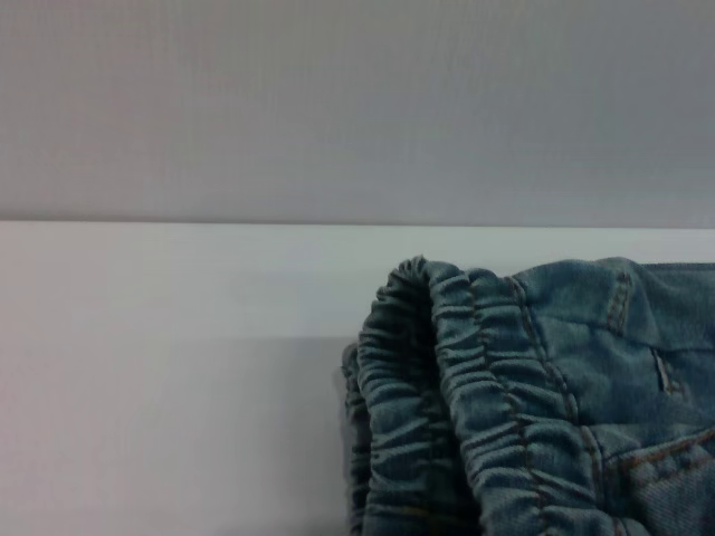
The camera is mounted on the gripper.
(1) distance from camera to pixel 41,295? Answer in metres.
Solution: 0.296 m
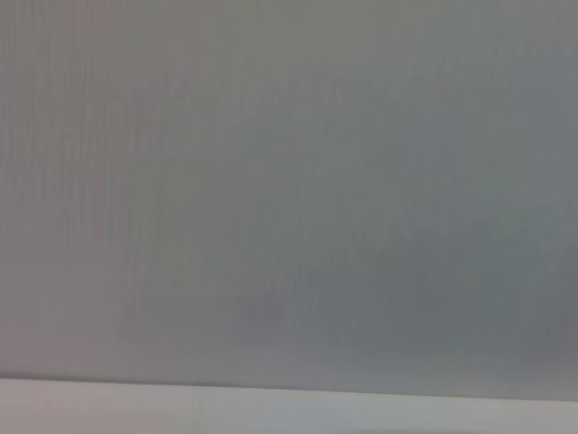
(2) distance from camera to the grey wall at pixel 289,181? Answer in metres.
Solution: 0.312 m
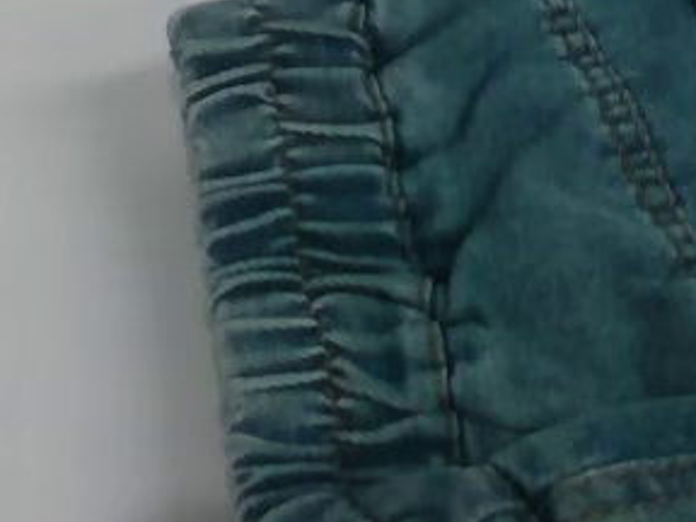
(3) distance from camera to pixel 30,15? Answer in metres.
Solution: 0.340 m
